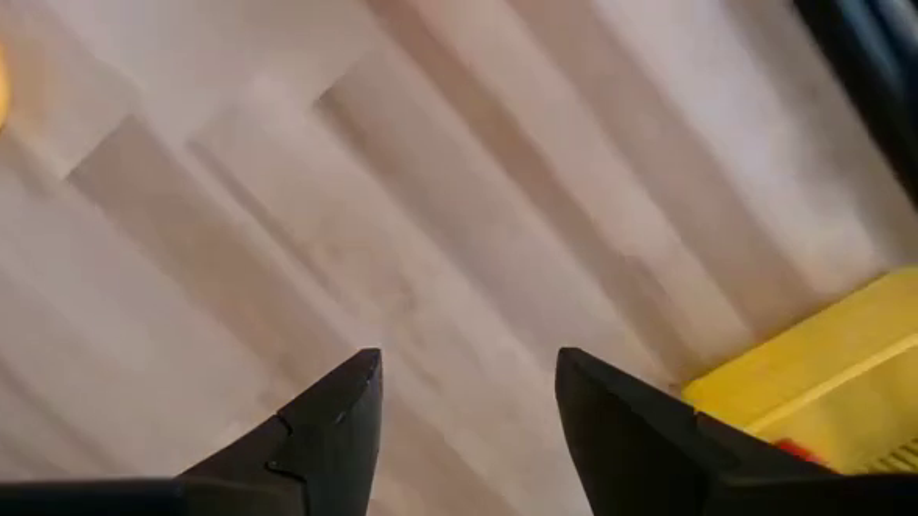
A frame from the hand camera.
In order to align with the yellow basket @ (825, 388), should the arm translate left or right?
Right.
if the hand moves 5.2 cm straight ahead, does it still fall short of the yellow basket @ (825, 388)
yep
